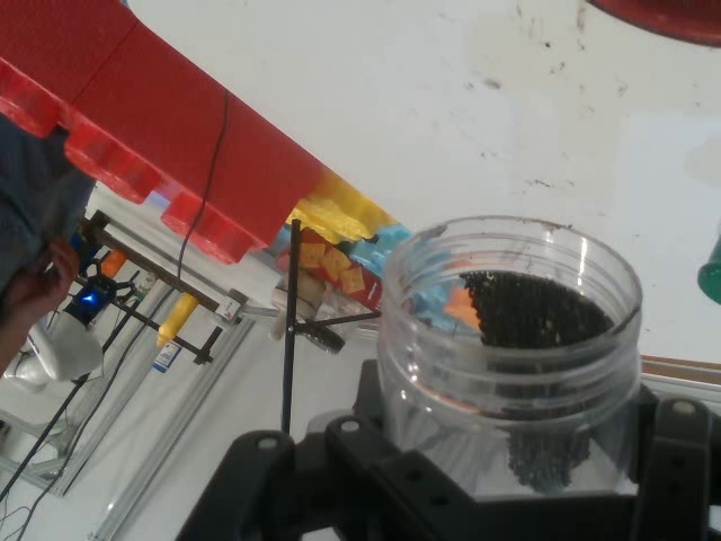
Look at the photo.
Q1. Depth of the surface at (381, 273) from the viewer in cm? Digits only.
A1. 113.2

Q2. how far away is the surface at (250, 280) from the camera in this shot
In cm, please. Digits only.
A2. 160.8

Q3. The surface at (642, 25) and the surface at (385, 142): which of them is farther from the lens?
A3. surface at (385, 142)

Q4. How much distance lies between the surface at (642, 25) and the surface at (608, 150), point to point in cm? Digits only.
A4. 18.5

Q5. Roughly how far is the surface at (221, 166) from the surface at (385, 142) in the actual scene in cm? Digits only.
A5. 36.6

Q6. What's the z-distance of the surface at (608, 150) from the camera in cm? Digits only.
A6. 41.6

